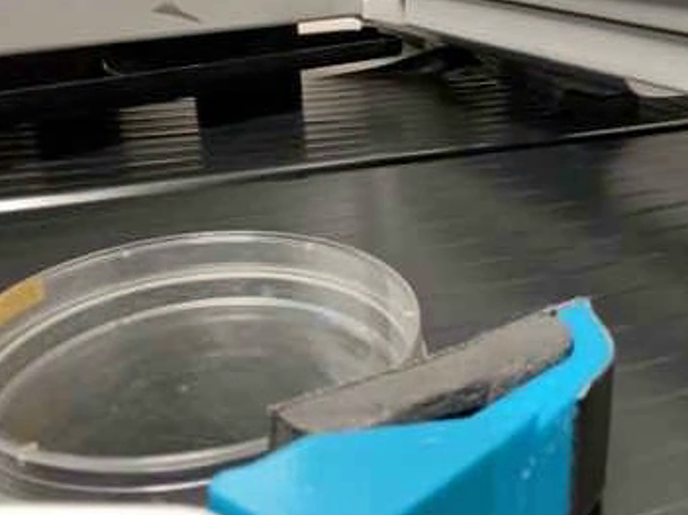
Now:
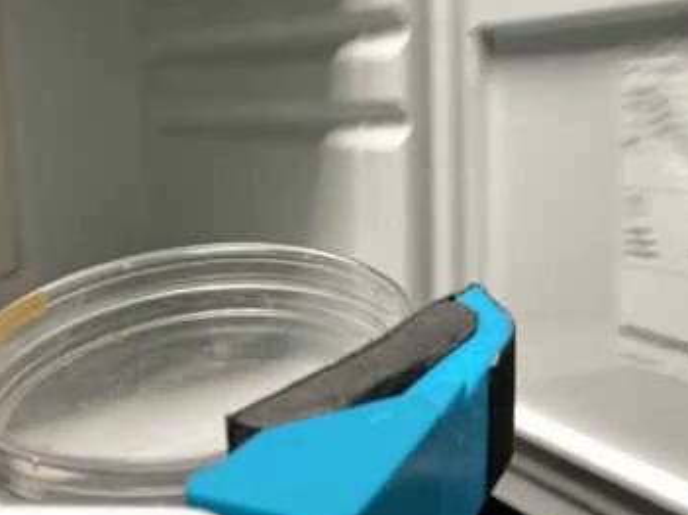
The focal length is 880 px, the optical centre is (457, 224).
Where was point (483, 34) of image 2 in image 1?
out of view
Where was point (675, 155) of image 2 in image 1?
out of view
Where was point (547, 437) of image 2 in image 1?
out of view
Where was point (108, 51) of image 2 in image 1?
out of view
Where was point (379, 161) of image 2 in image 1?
out of view
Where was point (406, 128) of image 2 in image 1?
out of view
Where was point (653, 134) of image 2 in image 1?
out of view
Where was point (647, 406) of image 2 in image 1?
out of view
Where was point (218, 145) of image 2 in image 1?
out of view
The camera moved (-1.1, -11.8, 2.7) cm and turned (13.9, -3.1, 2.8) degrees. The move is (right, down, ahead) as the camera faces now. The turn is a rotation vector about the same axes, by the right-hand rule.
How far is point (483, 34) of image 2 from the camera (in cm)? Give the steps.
Match in image 1: out of view, so can't triangulate
Estimated depth ≈ 38.6 cm
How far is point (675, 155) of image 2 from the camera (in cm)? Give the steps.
Match in image 1: out of view, so can't triangulate
Estimated depth ≈ 30.1 cm
